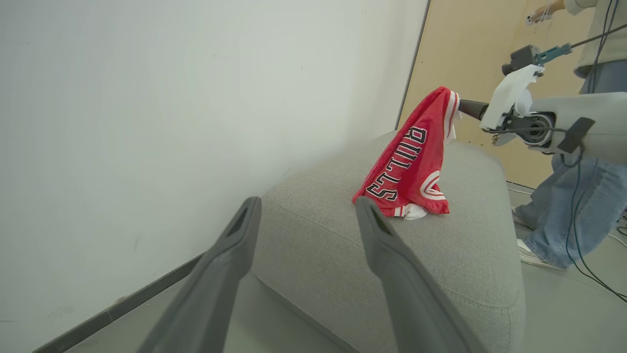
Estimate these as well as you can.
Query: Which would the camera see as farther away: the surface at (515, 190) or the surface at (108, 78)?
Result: surface at (515, 190)
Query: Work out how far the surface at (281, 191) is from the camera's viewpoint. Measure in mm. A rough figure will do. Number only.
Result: 554
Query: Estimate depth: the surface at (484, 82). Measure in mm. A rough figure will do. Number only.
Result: 1724
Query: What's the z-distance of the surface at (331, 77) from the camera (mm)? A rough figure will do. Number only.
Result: 1024
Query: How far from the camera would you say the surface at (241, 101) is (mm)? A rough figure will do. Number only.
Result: 681
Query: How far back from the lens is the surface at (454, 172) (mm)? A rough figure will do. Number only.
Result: 731
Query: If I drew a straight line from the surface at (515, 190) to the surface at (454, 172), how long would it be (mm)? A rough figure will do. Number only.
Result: 1451
